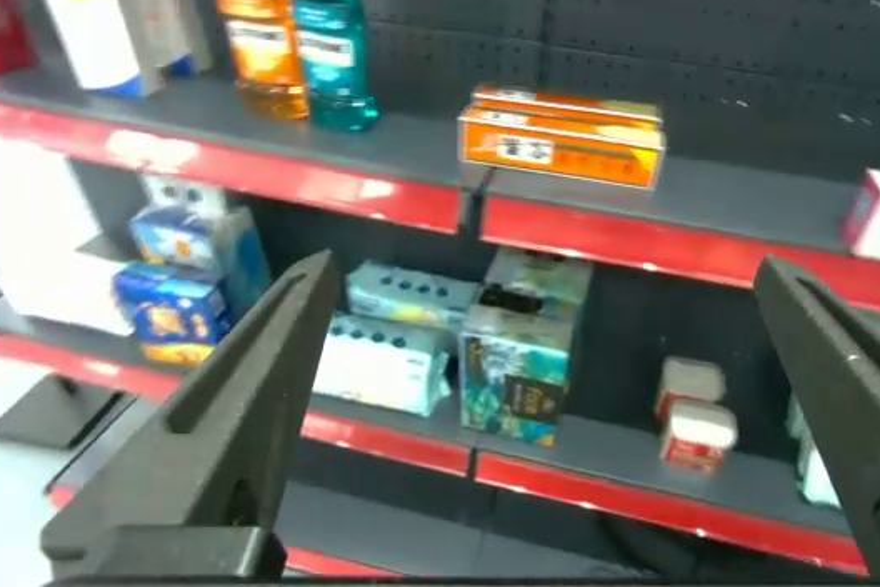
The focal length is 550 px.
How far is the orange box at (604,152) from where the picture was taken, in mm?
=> 503
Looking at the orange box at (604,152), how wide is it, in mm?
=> 52
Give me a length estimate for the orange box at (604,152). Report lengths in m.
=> 0.187
